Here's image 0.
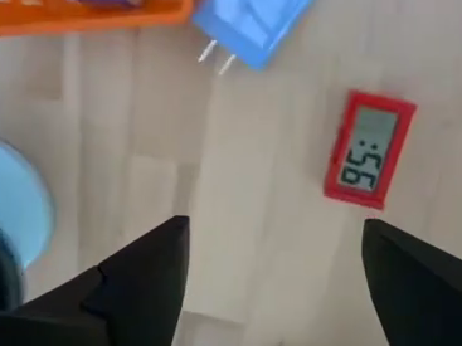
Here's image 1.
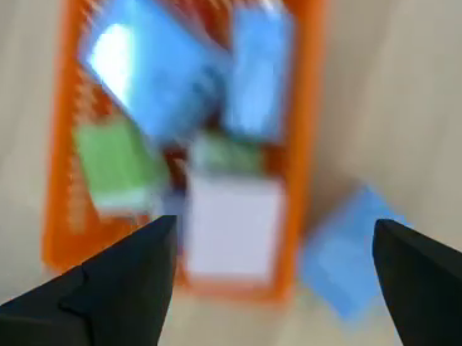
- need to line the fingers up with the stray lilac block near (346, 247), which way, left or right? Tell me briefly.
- Right!
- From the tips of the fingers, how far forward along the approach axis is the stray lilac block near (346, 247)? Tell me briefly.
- The stray lilac block near (346, 247): 7.2 cm.
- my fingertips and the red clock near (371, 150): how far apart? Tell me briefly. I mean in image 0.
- The fingertips are 13.5 cm from the red clock near (371, 150).
